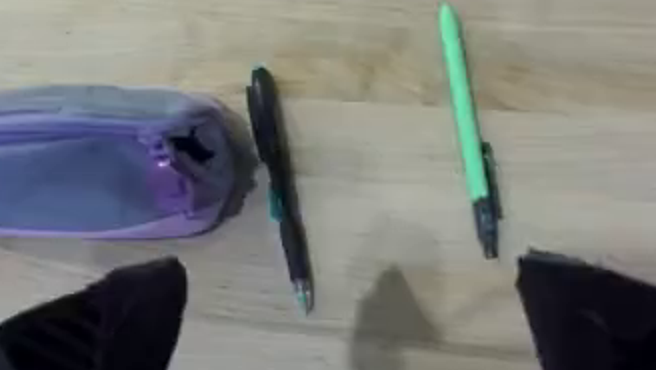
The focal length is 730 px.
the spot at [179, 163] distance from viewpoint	36.6cm
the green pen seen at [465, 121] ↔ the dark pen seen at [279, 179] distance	11.0cm
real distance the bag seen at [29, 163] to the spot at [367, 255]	18.3cm
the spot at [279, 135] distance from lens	43.0cm
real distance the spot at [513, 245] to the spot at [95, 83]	27.3cm
